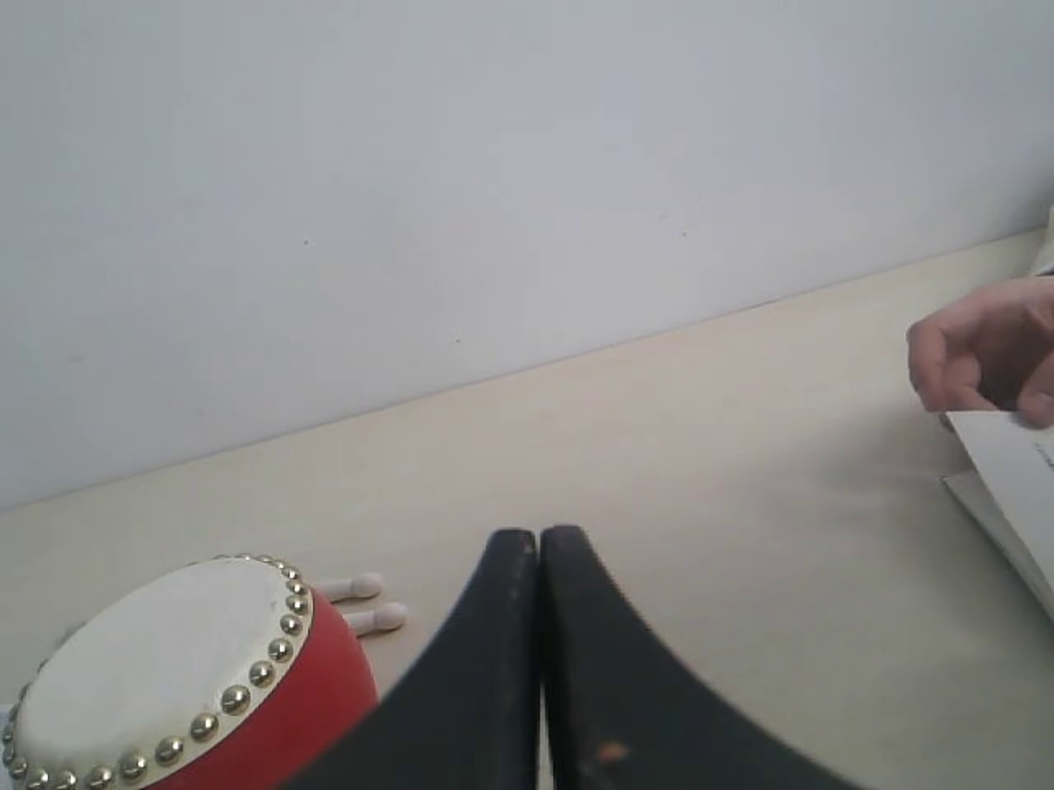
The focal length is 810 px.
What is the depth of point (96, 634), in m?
0.324
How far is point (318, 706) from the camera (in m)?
0.293
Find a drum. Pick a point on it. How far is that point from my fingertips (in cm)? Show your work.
Where the fingertips would meet: at (535, 594), depth: about 12.0 cm
Drum: at (221, 675), depth: about 28.2 cm
Ahead = object depth - fingertip depth = 28.2 - 12.0 = 16.2 cm
Right of the fingertips: about -10.6 cm
Down from the fingertips: about 7.3 cm
Straight-line distance = sqrt(ahead^2 + right^2 + down^2) = sqrt(16.2^2 + (-10.6)^2 + 7.3^2) = 20.7 cm
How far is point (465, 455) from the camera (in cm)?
59.9
